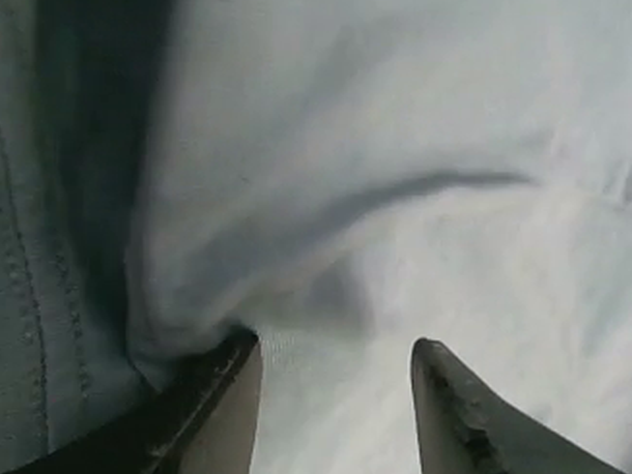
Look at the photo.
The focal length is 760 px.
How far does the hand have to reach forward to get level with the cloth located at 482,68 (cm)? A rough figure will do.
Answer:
6 centimeters
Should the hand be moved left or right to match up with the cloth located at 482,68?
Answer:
Right
